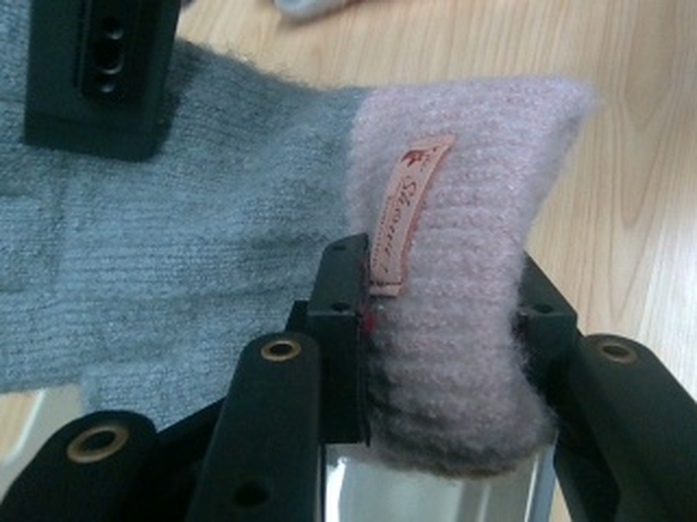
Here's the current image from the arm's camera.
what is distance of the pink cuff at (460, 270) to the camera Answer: I'd say 8.1 cm.
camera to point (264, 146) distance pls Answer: Roughly 13.5 cm.
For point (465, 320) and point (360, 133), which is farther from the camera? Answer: Point (360, 133), it's more distant.
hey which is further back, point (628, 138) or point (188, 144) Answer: Farther: point (628, 138)
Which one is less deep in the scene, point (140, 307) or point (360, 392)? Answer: The nearer one is point (360, 392).
